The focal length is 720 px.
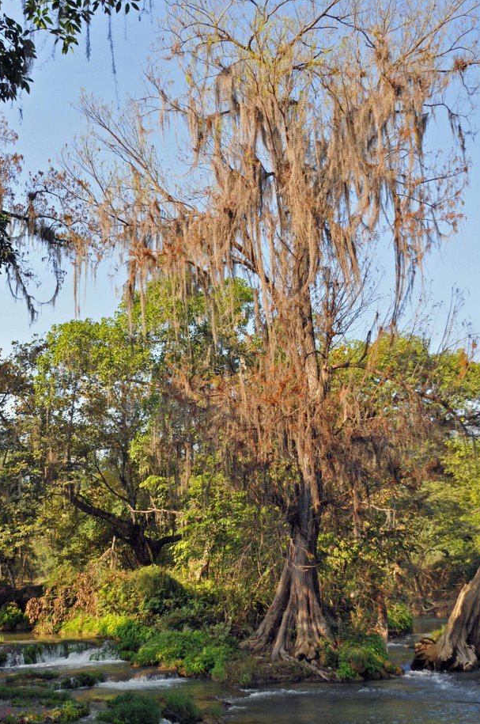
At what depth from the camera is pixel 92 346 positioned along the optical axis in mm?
27050

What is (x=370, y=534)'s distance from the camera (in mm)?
19931

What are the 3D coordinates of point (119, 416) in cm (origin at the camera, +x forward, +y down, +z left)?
(2736, 205, 456)

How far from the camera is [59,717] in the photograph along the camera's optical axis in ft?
38.2

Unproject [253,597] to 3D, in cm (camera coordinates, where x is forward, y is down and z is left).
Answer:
(2087, 675, -39)

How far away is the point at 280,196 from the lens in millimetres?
18247

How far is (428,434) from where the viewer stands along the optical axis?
1760 centimetres

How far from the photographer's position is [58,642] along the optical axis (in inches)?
844

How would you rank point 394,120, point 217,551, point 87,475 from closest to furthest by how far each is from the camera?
point 394,120
point 217,551
point 87,475

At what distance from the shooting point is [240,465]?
1787 centimetres

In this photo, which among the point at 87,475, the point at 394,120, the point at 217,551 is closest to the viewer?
the point at 394,120

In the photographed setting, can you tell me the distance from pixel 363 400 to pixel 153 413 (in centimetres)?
949

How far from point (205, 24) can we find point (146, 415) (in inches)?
548

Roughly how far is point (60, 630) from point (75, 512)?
14.3 feet

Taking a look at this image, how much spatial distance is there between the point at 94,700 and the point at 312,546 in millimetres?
6851

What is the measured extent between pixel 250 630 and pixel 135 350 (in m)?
11.3

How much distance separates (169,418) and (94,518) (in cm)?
952

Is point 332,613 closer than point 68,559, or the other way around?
point 332,613

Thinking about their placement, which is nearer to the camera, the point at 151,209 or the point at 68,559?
the point at 151,209

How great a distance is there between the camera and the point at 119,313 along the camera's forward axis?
2917cm

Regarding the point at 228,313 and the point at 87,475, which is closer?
the point at 228,313

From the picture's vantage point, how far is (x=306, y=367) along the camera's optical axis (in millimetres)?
18252

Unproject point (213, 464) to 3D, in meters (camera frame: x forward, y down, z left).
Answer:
(19.63, 2.78, 0.73)
